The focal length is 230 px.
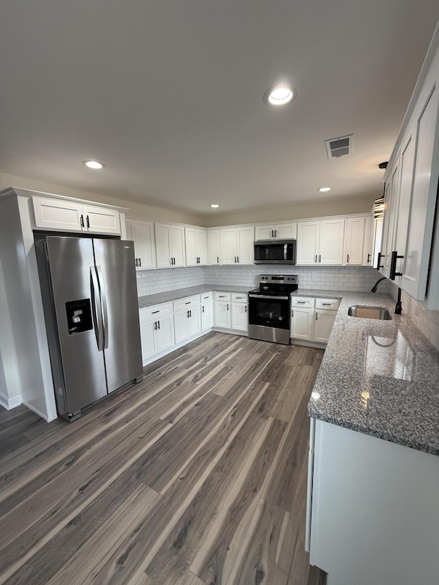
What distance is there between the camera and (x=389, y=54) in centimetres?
111

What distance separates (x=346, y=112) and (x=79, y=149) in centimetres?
209

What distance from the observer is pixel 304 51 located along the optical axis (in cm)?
108

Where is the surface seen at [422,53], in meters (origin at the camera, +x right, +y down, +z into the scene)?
(0.97, -1.14, 1.10)

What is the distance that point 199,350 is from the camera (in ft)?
13.1

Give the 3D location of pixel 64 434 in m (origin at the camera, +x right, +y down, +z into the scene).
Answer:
(-1.47, 1.35, 2.20)

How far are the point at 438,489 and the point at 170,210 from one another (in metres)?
4.77

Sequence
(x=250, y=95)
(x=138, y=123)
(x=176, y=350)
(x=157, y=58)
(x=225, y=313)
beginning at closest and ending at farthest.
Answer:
1. (x=157, y=58)
2. (x=250, y=95)
3. (x=138, y=123)
4. (x=176, y=350)
5. (x=225, y=313)

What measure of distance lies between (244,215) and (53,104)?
3.91 meters

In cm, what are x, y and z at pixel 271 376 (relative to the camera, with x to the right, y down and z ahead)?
(70, 113, 309)

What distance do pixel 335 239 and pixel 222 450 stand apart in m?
3.53

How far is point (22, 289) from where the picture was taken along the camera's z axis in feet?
7.55

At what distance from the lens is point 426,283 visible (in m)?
0.90

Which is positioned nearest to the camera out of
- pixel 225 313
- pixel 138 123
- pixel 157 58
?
pixel 157 58

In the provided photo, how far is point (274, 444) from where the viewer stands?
1.99 m

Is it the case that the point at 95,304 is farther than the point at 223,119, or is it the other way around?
the point at 95,304

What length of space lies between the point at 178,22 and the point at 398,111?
1486mm

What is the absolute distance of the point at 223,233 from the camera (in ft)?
16.1

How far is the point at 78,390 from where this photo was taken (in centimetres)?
240

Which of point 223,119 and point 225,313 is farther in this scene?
point 225,313

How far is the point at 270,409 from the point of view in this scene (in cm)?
244

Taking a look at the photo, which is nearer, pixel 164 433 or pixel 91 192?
pixel 164 433

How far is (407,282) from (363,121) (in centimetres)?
131
